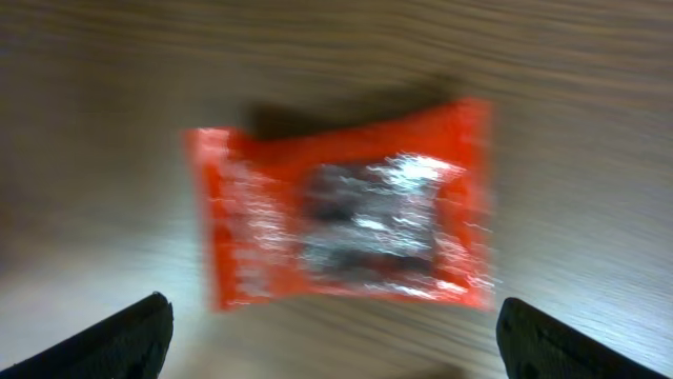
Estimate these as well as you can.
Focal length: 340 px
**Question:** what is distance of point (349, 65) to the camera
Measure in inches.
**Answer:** 7 in.

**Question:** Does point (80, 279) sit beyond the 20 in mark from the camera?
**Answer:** nope

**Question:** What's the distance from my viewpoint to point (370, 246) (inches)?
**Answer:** Estimated at 7 in.

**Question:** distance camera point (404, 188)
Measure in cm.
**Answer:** About 17 cm from the camera.

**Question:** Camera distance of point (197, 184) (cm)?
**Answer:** About 24 cm.

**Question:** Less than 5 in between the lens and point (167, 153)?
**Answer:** nope

